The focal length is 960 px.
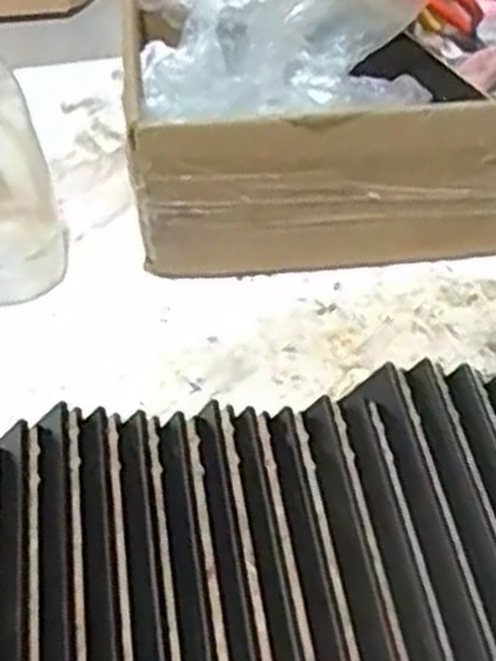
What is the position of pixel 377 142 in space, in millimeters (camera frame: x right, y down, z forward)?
(78, -113, 579)

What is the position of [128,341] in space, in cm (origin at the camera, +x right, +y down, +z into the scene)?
(-7.7, 0.7, 61.9)

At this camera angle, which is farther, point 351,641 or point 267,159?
point 267,159

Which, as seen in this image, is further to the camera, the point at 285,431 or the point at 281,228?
the point at 281,228

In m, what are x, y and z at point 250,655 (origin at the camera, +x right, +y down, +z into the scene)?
(0.001, 0.148, 0.432)

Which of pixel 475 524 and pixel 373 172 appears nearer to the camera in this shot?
pixel 475 524

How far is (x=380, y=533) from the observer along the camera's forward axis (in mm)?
475

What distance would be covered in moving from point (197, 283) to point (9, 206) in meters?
0.14

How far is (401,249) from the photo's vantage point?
64.9cm

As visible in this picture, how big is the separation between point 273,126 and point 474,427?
0.21 metres

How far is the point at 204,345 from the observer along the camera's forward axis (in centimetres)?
61.6

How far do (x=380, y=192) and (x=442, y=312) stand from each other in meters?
0.09

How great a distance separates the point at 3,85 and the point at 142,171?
9.4cm

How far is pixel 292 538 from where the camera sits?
47.1cm

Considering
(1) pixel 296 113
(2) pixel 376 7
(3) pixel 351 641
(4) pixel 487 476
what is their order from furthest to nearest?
1. (2) pixel 376 7
2. (1) pixel 296 113
3. (4) pixel 487 476
4. (3) pixel 351 641

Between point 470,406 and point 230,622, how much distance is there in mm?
178

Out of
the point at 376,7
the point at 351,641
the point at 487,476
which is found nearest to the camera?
the point at 351,641

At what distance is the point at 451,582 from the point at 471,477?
61 millimetres

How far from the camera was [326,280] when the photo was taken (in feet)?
2.13

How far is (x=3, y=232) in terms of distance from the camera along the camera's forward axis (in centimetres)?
64.2

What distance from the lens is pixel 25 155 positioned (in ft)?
1.97

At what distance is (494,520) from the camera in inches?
18.74

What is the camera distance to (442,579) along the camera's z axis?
1.493 ft
